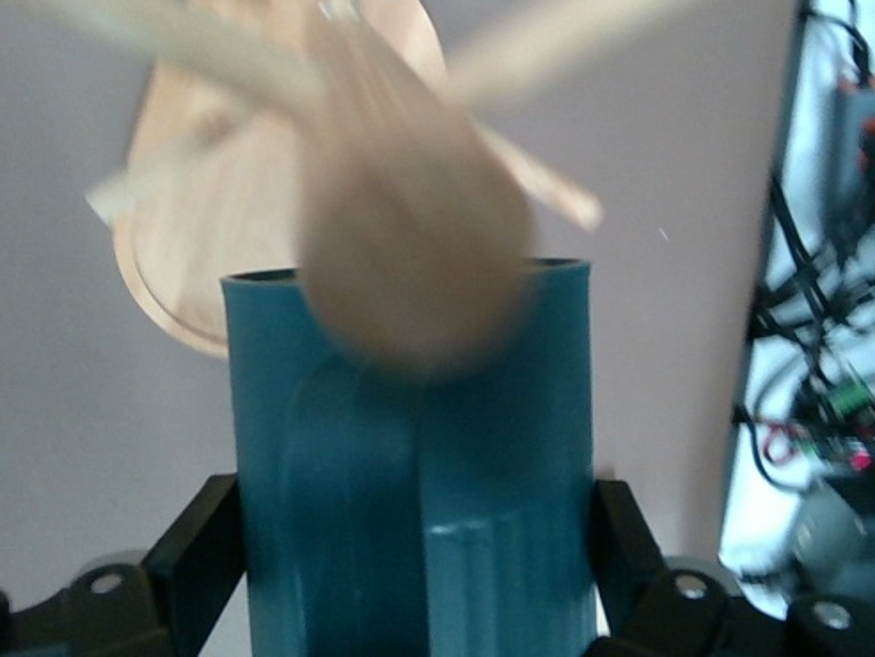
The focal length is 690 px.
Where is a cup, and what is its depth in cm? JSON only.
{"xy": [410, 474], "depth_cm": 9.8}
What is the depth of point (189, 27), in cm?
29.3
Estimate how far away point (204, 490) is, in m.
0.14
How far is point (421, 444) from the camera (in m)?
0.11
